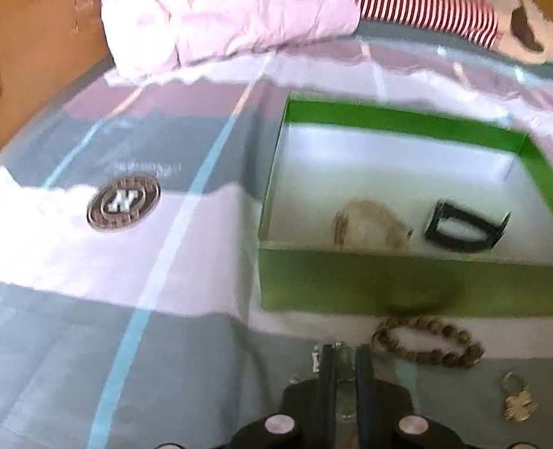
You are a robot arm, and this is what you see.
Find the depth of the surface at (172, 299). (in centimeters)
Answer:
Around 26.7 cm.
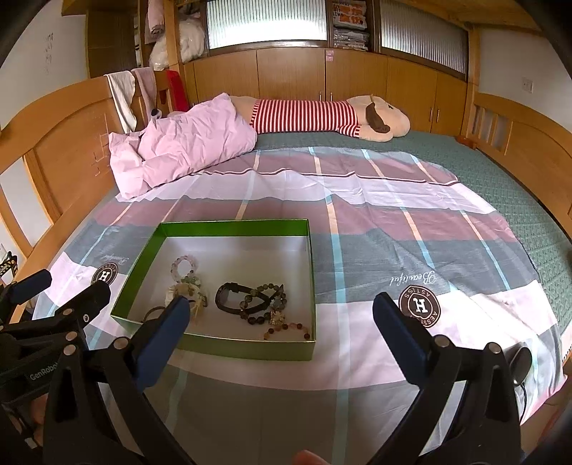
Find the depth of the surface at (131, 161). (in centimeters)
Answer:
Around 58.4 cm.
